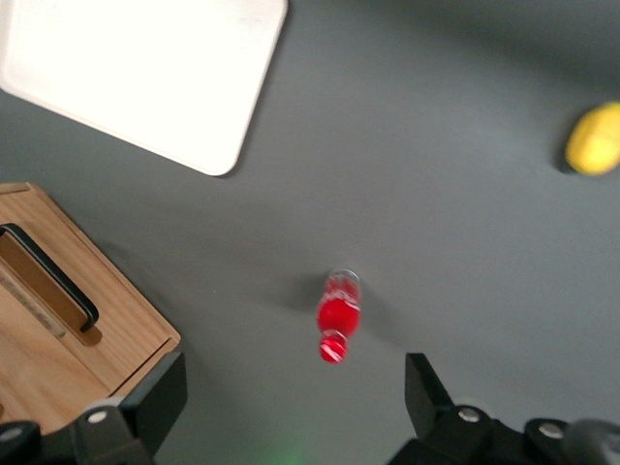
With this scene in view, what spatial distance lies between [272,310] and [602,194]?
0.497m

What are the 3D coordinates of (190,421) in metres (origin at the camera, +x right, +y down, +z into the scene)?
(-0.225, 0.343, 0.672)

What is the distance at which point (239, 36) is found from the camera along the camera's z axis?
0.498 m

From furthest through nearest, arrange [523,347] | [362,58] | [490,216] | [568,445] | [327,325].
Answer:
1. [523,347]
2. [490,216]
3. [362,58]
4. [327,325]
5. [568,445]

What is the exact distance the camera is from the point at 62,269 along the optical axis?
0.522m

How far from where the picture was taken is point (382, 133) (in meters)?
0.510

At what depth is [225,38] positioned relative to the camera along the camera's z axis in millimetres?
501

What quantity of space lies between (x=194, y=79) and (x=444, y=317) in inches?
19.75

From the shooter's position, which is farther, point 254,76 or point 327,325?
point 254,76

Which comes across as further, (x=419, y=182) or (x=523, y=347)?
(x=523, y=347)

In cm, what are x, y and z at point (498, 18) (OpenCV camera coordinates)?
(23.0, -26.7, 46.1)

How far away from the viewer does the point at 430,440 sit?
3.45 inches

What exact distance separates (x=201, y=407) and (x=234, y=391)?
75 mm

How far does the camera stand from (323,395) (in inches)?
24.56

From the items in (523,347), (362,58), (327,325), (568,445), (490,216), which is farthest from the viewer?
(523,347)

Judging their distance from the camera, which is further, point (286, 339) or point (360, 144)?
point (286, 339)

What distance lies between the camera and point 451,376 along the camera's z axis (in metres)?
0.587

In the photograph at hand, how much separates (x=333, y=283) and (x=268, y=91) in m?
0.279

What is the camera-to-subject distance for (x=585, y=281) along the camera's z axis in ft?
1.735

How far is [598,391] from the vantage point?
1.862ft

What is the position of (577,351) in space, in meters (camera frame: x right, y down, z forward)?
(0.396, 0.178, 0.555)

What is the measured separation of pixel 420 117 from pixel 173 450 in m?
0.724

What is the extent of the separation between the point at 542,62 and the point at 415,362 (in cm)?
49.8
